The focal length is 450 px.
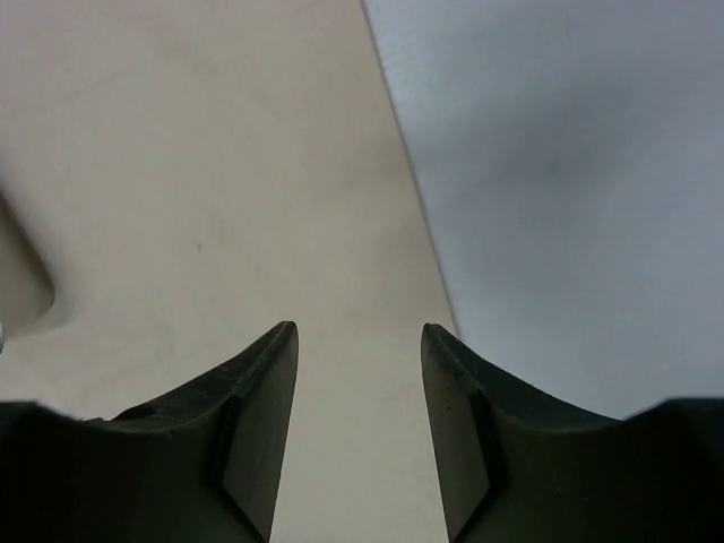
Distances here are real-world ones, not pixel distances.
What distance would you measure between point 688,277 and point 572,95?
0.097 m

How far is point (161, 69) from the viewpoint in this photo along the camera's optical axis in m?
0.195

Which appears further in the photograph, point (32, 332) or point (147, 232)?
point (32, 332)

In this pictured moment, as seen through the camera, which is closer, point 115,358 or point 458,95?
point 458,95

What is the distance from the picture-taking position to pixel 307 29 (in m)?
0.180

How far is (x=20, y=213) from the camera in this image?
236mm

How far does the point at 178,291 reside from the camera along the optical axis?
0.240 meters

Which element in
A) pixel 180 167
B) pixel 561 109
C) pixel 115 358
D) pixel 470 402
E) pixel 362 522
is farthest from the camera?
pixel 362 522

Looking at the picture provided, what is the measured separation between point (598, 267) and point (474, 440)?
0.152 meters

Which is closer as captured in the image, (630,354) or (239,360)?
(239,360)

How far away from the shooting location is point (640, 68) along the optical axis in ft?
0.548

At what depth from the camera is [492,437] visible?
0.068 metres

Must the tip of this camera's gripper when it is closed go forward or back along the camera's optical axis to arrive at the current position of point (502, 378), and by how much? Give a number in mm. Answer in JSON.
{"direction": "back", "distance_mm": 56}

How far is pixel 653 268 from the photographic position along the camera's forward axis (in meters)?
0.195

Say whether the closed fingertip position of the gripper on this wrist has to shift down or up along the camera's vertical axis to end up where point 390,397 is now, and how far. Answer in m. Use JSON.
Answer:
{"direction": "down", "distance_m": 0.051}

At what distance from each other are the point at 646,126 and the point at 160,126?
8.21 inches

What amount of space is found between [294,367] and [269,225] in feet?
0.284

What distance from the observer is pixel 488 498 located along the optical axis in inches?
2.77

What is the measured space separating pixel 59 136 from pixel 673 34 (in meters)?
0.268

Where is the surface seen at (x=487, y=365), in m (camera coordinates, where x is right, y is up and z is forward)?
(0.029, -0.022, 0.101)

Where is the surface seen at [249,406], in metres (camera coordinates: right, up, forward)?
(-0.023, -0.028, 0.091)

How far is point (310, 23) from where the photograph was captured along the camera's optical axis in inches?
7.02

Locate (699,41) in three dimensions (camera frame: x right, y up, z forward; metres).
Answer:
(0.124, 0.084, 0.161)

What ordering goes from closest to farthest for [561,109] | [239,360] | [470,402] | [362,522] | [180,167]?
[470,402] < [239,360] < [561,109] < [180,167] < [362,522]

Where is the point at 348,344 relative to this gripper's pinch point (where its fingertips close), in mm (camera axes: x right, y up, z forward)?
(-3, -21, 87)

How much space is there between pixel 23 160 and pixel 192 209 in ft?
0.302

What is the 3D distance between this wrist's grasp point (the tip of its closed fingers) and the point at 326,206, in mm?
77
